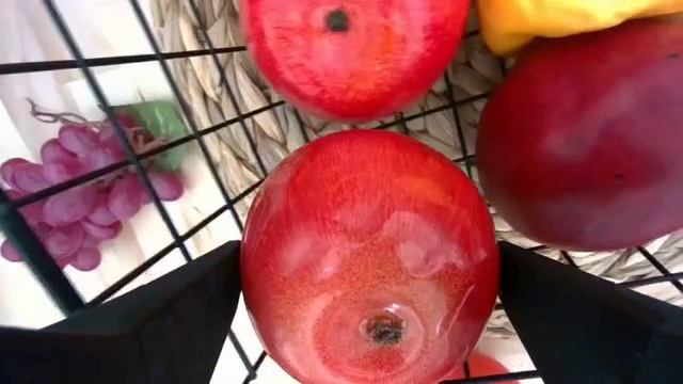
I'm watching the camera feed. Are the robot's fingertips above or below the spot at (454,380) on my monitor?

above

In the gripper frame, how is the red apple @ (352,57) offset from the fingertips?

left: 0.3 inches, up: 2.3 inches, forward: 0.3 inches

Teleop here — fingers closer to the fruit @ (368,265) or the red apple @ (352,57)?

the fruit

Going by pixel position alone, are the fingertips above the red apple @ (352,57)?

no

